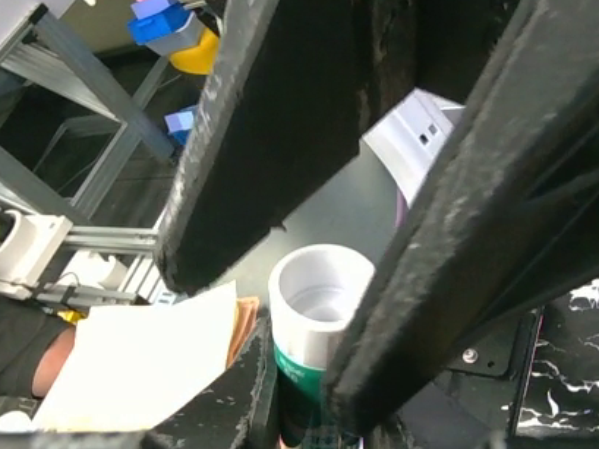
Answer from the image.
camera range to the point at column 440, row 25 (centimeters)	13
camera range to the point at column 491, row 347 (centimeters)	52
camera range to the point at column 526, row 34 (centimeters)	7
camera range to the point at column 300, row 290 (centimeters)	10
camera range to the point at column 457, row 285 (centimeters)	7
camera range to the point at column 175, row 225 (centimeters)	10
